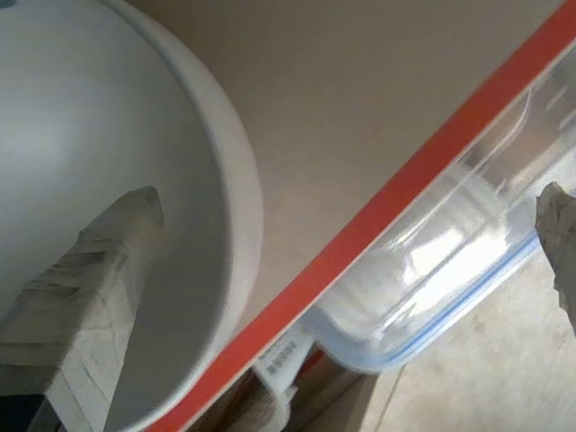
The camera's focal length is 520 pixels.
From the lens, point (486,249) is about 34.0 centimetres away.
The camera is separated from the white dish @ (29,184) by 16.7 centimetres.
Of point (453,292) and point (511,68), the more remote from the camera is point (453,292).
The estimated depth of point (503,176) from the camera is 34.3 centimetres.
Point (339,130) is at a depth of 16.5 centimetres.
Point (77,200) appears at a camera distance of 17.0 centimetres.
Straight-line distance, point (342,108) to the white dish @ (29,184): 10.2 centimetres.
